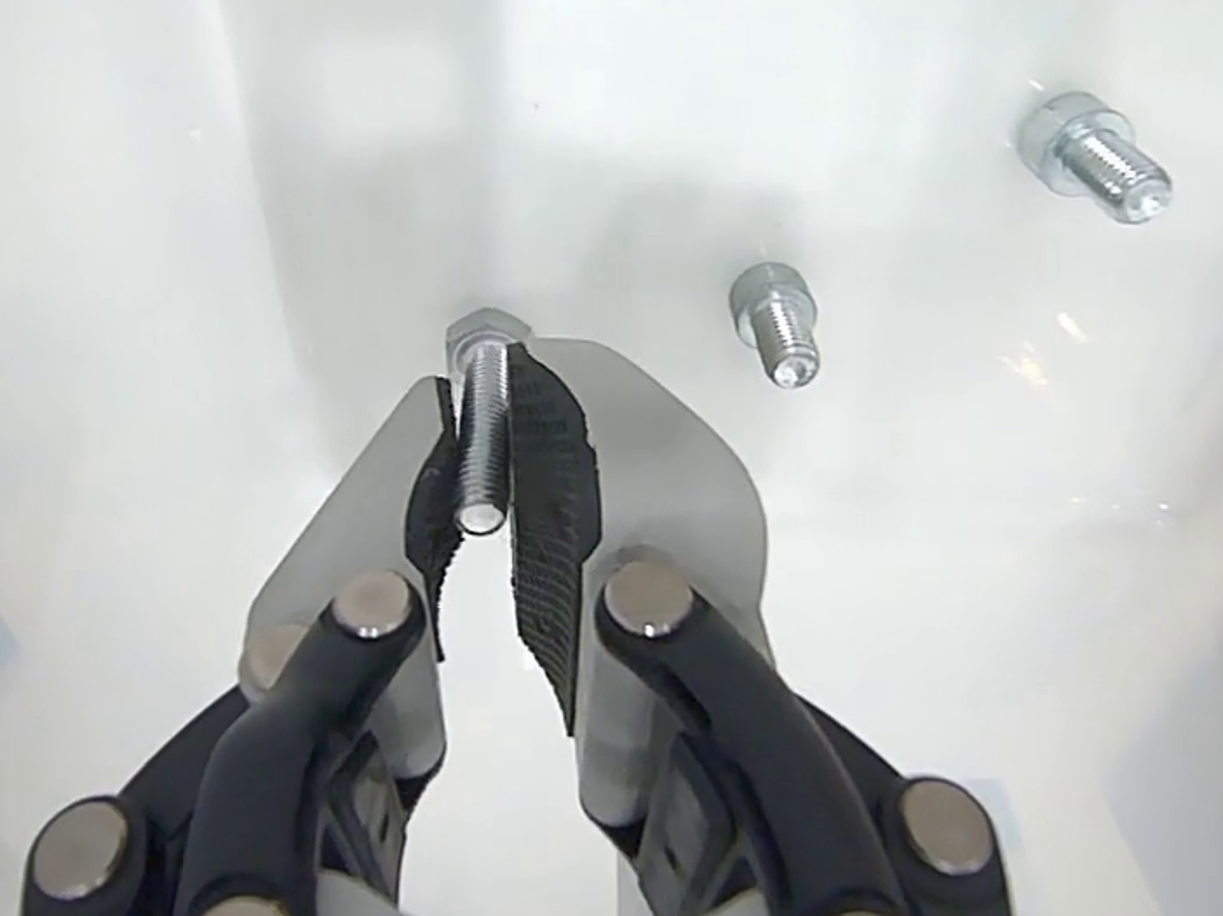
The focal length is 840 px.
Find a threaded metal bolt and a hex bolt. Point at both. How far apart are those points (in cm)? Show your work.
Threaded metal bolt: pixel (485, 336), depth: about 13.6 cm
Hex bolt: pixel (1081, 145), depth: about 10.8 cm
Offset across the image: about 8.6 cm
Depth offset = 13.6 - 10.8 = 2.8 cm
Distance = sqrt(offset across the image^2 + depth offset^2) = sqrt(8.6^2 + 2.8^2) = 9.0 cm
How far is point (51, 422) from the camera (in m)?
0.157
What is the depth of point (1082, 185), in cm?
10.9
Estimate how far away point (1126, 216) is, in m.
0.102
